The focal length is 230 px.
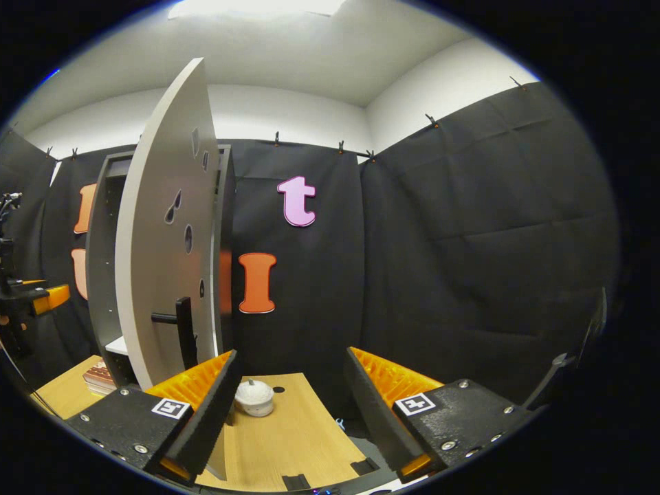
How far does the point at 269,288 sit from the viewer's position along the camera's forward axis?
0.934 m

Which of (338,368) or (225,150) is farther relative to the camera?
(338,368)

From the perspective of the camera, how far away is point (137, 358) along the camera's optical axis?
0.092m

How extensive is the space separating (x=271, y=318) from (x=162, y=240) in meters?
0.856

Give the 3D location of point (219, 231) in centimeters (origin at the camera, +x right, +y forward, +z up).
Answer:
(-23.6, 42.9, 4.1)

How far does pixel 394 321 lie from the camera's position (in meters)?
0.947

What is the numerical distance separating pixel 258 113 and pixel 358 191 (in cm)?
103.1

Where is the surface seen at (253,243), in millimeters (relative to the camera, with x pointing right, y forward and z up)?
(-334, 919, 20)

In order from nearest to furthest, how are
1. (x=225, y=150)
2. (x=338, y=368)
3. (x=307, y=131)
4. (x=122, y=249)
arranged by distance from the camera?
(x=122, y=249)
(x=225, y=150)
(x=338, y=368)
(x=307, y=131)

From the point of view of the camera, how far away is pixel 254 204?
36.80 inches

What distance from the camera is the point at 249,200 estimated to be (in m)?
0.926

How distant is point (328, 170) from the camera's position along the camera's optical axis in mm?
1134

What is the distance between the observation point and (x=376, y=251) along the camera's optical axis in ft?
3.650

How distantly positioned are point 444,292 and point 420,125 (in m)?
1.354

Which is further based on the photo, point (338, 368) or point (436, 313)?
point (338, 368)

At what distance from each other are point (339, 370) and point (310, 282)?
59.4 centimetres

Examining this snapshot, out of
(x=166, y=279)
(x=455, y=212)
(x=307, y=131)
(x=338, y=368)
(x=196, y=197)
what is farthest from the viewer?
(x=307, y=131)

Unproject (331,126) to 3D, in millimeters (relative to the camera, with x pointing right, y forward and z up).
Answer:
(55, 1551, 1109)

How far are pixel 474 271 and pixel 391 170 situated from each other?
2.311 ft

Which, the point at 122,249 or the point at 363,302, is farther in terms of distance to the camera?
the point at 363,302

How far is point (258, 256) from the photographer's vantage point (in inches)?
36.33

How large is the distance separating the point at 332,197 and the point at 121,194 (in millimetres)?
945

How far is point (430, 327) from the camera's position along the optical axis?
0.762m
